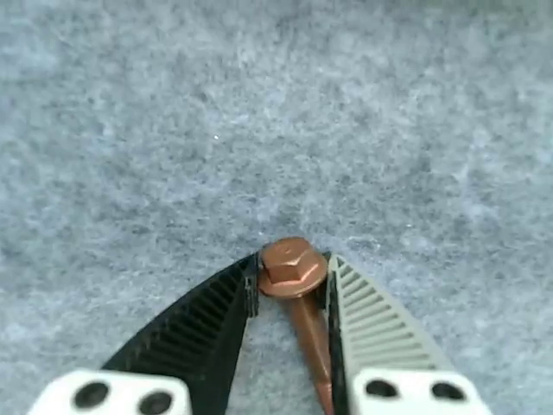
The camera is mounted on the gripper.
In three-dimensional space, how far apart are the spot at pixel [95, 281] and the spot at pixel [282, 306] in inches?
2.3 in
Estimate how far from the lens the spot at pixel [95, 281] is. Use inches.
4.7 in
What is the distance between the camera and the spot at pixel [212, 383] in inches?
3.3 in
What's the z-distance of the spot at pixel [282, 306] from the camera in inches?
5.1 in
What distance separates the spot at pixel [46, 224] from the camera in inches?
4.4 in
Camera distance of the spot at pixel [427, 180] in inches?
4.7 in
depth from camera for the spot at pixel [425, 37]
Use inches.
4.1 in
